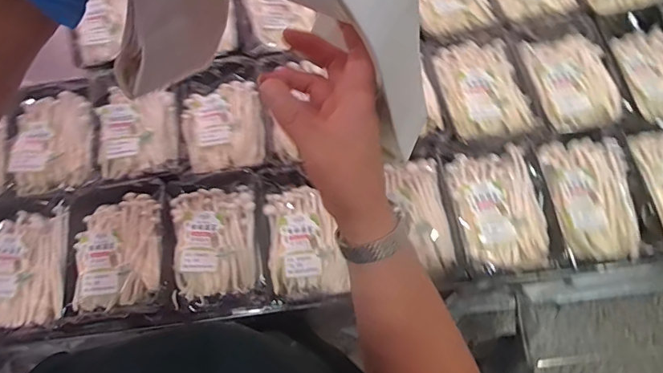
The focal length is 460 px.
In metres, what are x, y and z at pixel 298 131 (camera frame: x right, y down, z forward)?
(-0.021, -0.034, 0.290)

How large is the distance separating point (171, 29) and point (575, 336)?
4.984 ft

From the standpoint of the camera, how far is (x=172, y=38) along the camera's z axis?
26.3 cm

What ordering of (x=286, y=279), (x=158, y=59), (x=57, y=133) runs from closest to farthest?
(x=158, y=59) < (x=286, y=279) < (x=57, y=133)

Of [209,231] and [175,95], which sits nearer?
[209,231]

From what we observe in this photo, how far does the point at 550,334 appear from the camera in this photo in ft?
4.610

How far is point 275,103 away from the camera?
0.954 feet

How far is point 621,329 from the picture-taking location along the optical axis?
4.692 ft

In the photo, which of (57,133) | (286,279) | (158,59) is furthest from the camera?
(57,133)

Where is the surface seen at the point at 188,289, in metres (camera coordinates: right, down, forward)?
(-0.174, 0.125, 0.563)

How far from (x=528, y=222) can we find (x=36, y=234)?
0.627 meters

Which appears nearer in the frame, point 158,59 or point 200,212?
point 158,59

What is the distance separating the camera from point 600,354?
1.405 m

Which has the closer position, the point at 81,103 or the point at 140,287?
the point at 140,287

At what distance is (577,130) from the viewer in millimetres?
609

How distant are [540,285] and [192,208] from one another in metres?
1.123

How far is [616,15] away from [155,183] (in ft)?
2.274

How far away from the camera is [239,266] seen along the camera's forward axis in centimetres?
57.3

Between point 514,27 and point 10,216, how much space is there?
2.417 ft

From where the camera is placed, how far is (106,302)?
1.846 feet

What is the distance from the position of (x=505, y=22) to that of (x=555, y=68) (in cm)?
9.8

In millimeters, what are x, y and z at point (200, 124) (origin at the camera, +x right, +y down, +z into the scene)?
(-180, -85, 631)

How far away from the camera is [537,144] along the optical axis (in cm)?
60.4
